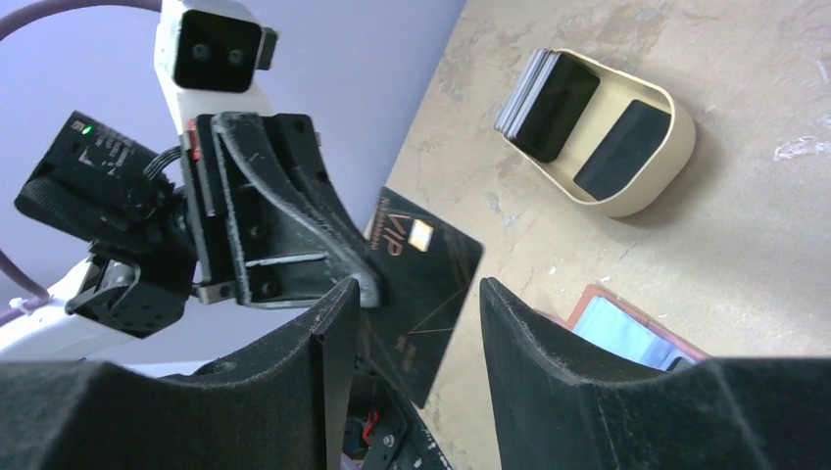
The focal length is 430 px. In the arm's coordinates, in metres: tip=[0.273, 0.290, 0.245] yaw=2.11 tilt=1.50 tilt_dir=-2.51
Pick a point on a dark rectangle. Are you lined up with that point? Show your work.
Dark rectangle: pixel (636, 136)
Where the gripper would land if lowered straight down: (462, 299)
Gap right in the image ≈ 0.013 m
Gap up in the image ≈ 0.193 m
Image right, in the arm's axes = (cos(yaw), sin(yaw)) = (cos(2.11), sin(2.11)) = (-0.513, 0.858)
Image up, in the arm's axes = (-sin(yaw), cos(yaw)) = (-0.858, -0.513)
Move = gap right * image right + gap up * image up = 0.013 * (-0.513, 0.858) + 0.193 * (-0.858, -0.513) = (-0.172, -0.088) m
New position = tip + move = (0.273, 0.290) + (-0.172, -0.088) = (0.101, 0.202) m
Length of the move = sqrt((-0.172)^2 + (-0.088)^2) = 0.193 m
Lined up (within 0.02 m)? 0.193 >= 0.02, so no
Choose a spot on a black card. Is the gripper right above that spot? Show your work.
Black card: pixel (425, 255)
Where the gripper would land if lowered straight down: (462, 299)
Gap right in the image ≈ -0.008 m
Gap up in the image ≈ 0.019 m
Image right, in the arm's axes = (cos(yaw), sin(yaw)) = (cos(2.11), sin(2.11)) = (-0.513, 0.858)
Image up, in the arm's axes = (-sin(yaw), cos(yaw)) = (-0.858, -0.513)
Move = gap right * image right + gap up * image up = -0.008 * (-0.513, 0.858) + 0.019 * (-0.858, -0.513) = (-0.012, -0.017) m
New position = tip + move = (0.273, 0.290) + (-0.012, -0.017) = (0.261, 0.273) m
Length of the move = sqrt((-0.012)^2 + (-0.017)^2) = 0.021 m
Lined up (within 0.02 m)? 0.021 >= 0.02, so no
